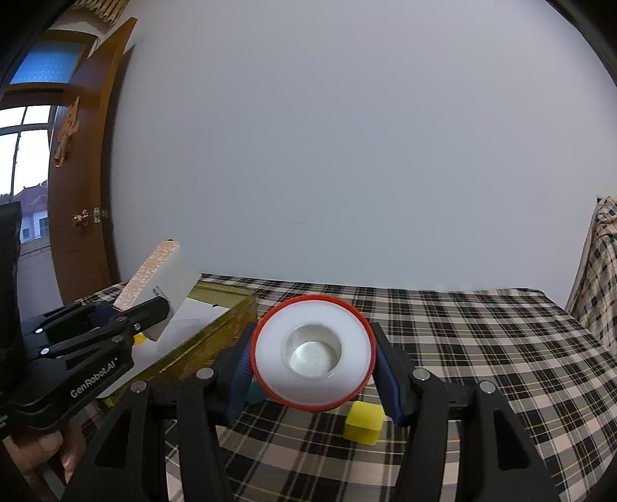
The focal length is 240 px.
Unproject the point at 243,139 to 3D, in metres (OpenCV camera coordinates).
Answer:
(-0.158, -0.296, 0.483)

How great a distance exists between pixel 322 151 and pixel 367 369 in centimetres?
45.6

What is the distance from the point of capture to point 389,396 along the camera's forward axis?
0.072 m

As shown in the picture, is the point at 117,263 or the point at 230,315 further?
the point at 117,263

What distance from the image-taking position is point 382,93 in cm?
38.2

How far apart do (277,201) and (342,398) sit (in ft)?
1.547

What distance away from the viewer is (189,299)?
0.409 m

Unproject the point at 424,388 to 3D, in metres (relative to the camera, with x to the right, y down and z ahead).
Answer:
(0.037, 0.041, 0.064)

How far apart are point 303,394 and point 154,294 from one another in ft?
0.429

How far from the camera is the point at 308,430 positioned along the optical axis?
0.168 metres

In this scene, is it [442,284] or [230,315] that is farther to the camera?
[442,284]

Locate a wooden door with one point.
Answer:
(85, 185)

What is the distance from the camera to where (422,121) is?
1.243 ft

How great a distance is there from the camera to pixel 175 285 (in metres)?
0.163

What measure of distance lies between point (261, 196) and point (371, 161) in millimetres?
250

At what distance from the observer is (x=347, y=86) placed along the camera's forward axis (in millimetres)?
395

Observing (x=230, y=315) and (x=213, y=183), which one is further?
(x=213, y=183)

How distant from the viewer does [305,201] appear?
49.0cm
